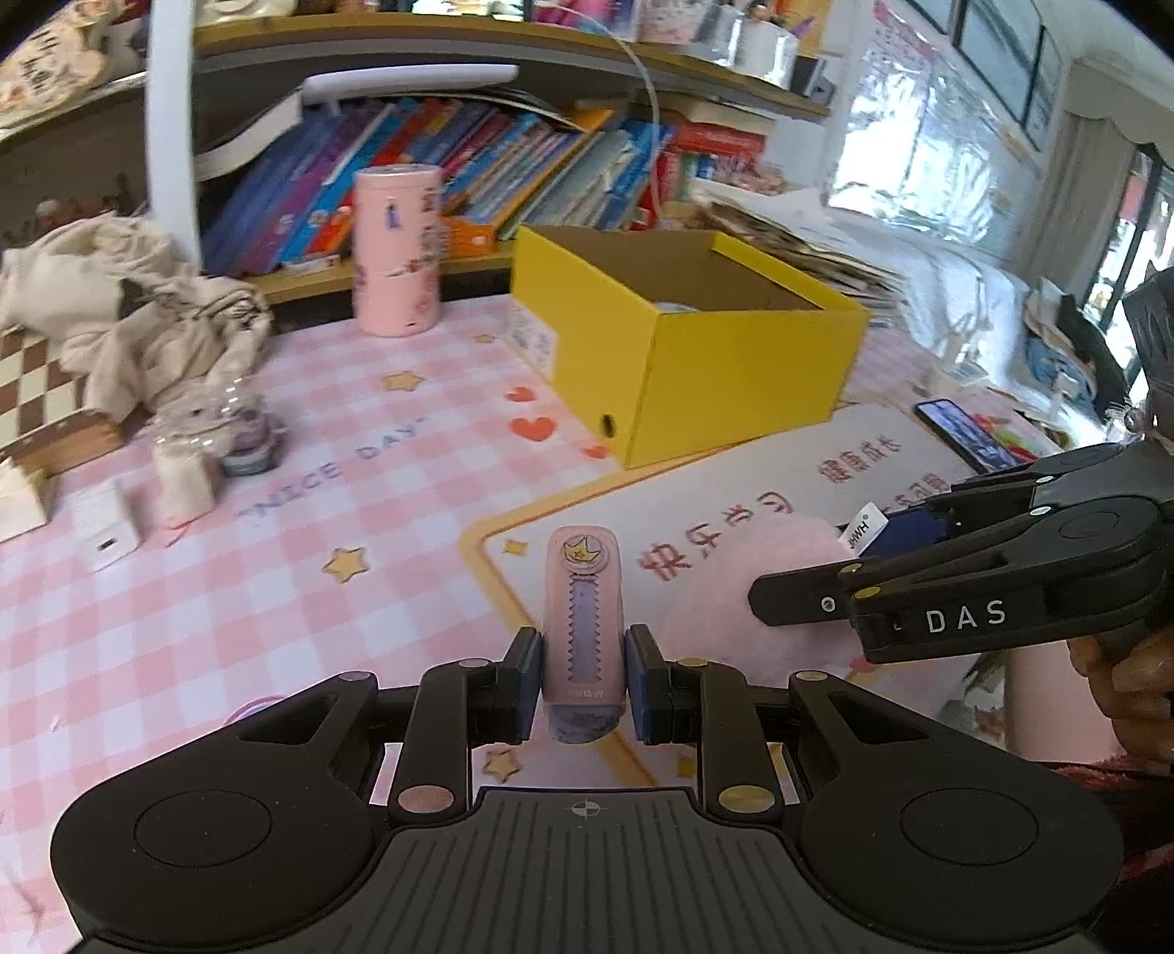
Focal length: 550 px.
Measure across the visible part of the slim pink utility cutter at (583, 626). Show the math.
Physical size ≈ 6.7 cm
Opposite edges: (583, 525), (583, 743)
Size in the image = 743 − 525 = 218 px
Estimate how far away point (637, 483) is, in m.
0.378
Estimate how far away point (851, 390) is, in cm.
56.6
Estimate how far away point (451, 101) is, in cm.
50.0
